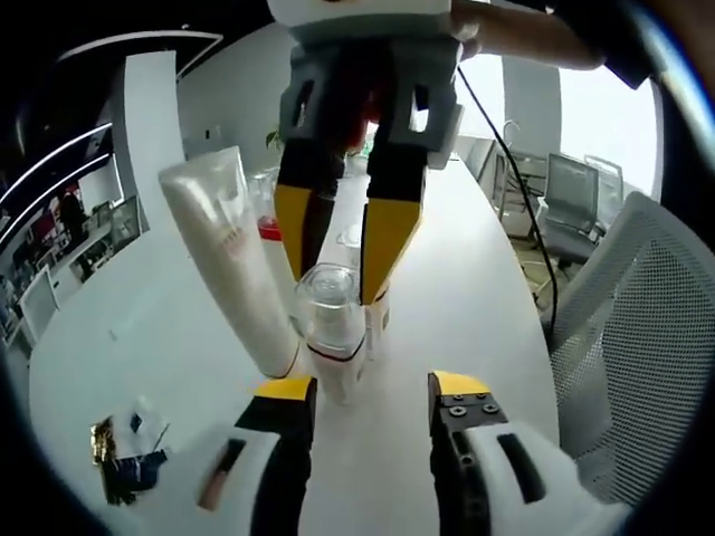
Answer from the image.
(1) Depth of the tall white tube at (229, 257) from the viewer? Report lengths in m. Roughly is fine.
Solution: about 0.11 metres
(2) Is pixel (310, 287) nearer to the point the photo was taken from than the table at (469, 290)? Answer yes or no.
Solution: yes
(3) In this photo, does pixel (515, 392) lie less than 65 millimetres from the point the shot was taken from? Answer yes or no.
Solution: no
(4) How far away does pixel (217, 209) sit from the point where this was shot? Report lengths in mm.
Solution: about 98 millimetres
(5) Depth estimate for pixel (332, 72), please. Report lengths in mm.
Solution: about 84 millimetres
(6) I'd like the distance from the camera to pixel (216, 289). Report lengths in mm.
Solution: about 103 millimetres
